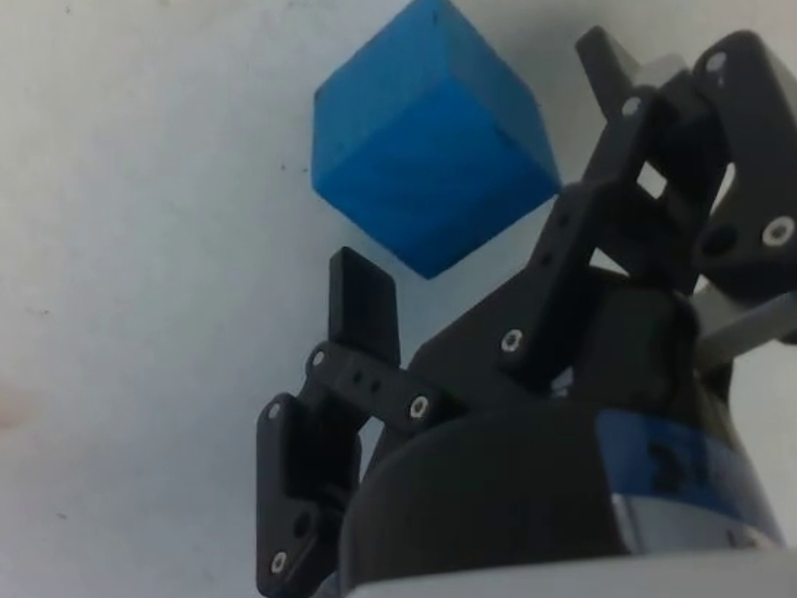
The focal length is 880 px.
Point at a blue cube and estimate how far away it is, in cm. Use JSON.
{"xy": [433, 156], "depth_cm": 22.3}
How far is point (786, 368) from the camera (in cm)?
37.1
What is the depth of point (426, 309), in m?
0.340
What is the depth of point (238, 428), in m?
0.386
